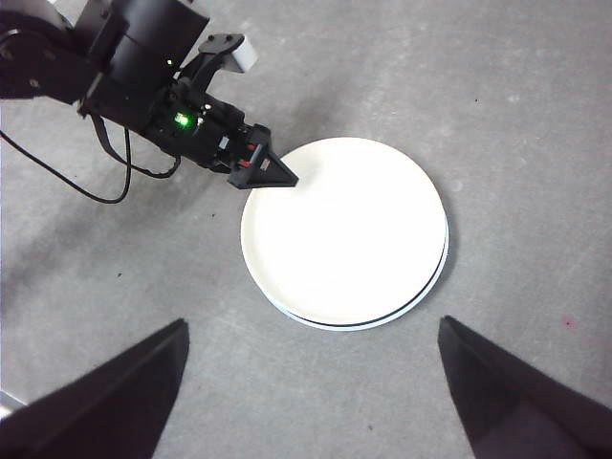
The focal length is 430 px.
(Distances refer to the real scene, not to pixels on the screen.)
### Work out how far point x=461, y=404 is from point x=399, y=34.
59.3 cm.

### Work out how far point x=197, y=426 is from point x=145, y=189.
29.0 cm.

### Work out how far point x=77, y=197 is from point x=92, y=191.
1.9 cm.

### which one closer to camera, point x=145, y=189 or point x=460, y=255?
Point x=460, y=255.

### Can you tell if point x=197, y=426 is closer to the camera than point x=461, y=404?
Nope.

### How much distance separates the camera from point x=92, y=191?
55.3 cm.

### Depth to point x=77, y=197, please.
55.3 cm.

